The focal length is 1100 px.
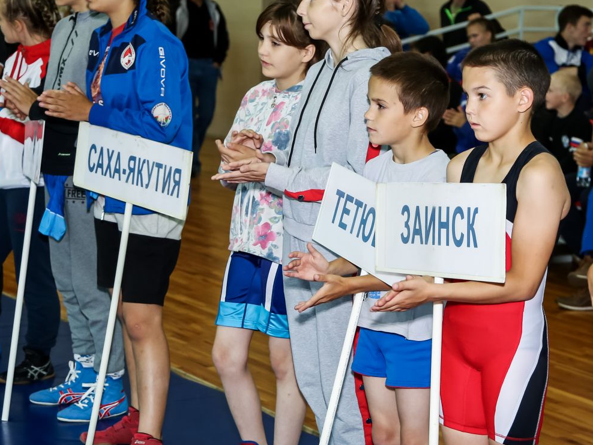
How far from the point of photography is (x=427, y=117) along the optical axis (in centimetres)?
247

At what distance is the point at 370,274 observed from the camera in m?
2.42

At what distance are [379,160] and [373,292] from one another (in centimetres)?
31

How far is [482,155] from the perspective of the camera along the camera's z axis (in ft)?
7.78

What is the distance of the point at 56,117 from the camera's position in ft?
11.3

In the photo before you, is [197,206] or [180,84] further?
[197,206]

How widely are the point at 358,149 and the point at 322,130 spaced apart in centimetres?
11

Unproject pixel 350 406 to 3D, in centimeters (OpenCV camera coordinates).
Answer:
(13, 45, 272)

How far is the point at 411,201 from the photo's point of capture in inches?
88.4

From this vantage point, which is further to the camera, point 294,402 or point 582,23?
point 582,23

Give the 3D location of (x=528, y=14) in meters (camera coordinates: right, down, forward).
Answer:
(1.85, -1.66, 8.68)

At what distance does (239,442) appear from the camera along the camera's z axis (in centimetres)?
354

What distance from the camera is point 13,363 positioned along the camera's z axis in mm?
3738

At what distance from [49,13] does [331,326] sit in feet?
5.83

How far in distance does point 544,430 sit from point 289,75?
158 centimetres

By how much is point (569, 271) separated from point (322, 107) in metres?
3.97

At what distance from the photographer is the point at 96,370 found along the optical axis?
3.86 meters

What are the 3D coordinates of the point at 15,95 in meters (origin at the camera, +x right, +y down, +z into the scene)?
(-0.87, -0.40, 3.51)

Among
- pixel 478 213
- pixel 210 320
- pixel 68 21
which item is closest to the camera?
pixel 478 213

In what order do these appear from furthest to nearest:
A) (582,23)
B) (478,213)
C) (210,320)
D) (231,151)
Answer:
1. (582,23)
2. (210,320)
3. (231,151)
4. (478,213)

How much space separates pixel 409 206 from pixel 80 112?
139cm

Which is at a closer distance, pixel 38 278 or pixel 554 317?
pixel 38 278

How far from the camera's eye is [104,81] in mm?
3267
